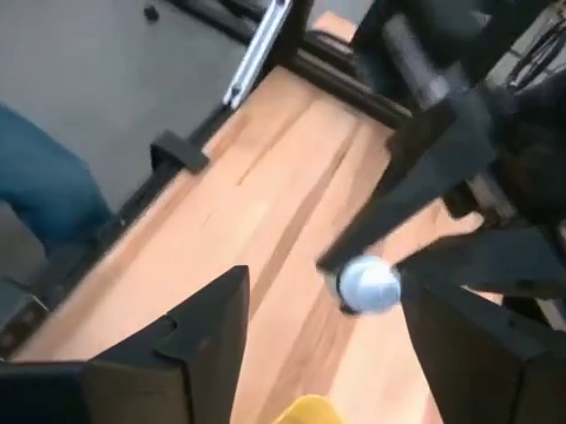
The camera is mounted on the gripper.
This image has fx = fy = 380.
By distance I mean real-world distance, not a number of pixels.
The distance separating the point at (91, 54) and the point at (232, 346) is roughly 180cm.
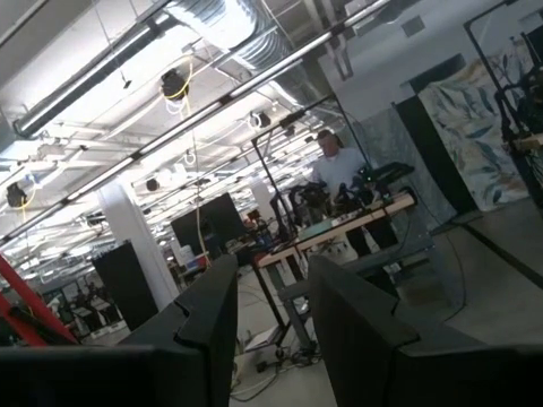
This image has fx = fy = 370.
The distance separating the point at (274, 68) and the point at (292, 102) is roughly 94cm.
